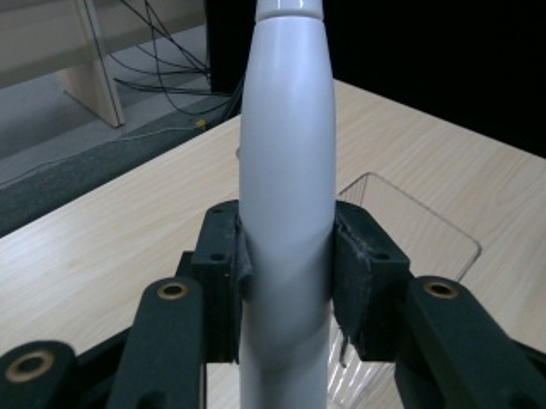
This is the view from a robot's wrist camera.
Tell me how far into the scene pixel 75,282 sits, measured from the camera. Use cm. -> 33.0 cm.
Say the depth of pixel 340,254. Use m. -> 0.089 m.
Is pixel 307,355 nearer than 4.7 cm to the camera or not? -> No.
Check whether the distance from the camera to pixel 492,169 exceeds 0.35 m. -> Yes.
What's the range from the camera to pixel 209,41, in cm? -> 158.5 cm.
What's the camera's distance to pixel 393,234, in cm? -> 28.4 cm.
